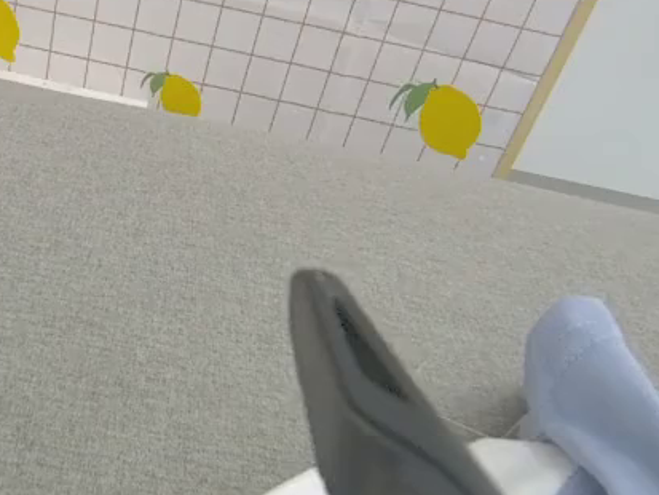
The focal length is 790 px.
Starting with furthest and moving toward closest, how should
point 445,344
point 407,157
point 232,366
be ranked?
1. point 407,157
2. point 445,344
3. point 232,366

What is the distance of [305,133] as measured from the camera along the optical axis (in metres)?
1.026

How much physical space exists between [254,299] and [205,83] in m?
0.688

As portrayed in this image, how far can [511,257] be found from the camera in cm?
43.3

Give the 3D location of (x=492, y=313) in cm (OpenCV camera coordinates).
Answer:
(6.9, 2.9, 38.1)

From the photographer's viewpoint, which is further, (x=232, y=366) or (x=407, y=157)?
(x=407, y=157)

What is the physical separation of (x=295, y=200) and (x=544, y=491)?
0.212 m

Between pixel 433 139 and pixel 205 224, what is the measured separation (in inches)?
28.50

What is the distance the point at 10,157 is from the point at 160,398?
0.171 metres

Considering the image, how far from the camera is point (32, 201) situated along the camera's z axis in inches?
13.38

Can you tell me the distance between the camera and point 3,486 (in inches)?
8.71

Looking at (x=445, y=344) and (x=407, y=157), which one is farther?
(x=407, y=157)

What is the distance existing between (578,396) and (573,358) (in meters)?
0.012

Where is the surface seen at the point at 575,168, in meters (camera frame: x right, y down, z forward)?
(0.356, -0.122, 1.317)

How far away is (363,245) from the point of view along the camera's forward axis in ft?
1.301

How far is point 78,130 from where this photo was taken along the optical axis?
1.356ft

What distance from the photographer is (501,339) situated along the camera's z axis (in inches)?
14.41

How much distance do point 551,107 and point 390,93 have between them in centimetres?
33.8

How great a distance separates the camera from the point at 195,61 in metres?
0.953

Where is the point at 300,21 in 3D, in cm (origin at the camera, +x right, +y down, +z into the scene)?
(-3.5, -26.9, 94.3)

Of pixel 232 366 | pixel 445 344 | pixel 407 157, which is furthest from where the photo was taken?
pixel 407 157

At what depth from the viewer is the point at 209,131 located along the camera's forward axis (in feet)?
1.496
